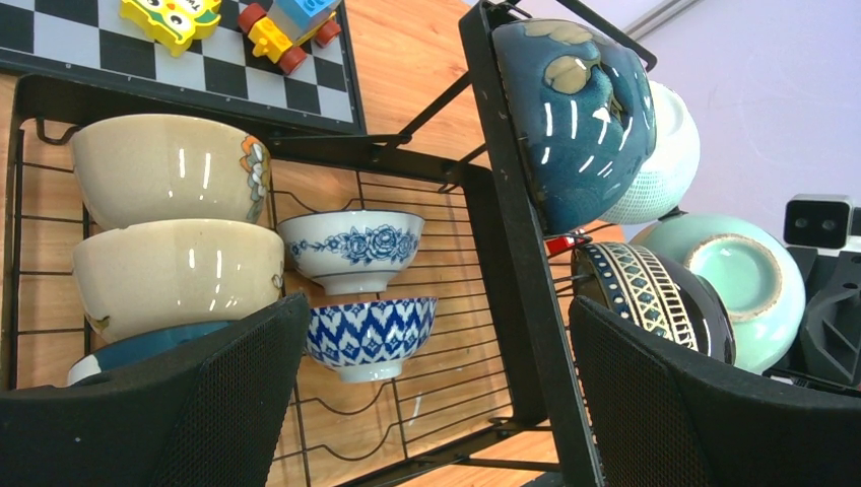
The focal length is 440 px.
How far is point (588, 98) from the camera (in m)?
0.19
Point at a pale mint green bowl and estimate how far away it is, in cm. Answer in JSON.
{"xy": [727, 251], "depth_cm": 26.4}
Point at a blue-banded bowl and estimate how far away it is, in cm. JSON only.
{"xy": [366, 335], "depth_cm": 29.7}
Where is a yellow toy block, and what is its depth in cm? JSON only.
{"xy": [270, 41], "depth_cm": 39.2}
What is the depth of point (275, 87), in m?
0.41
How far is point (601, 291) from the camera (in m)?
0.20
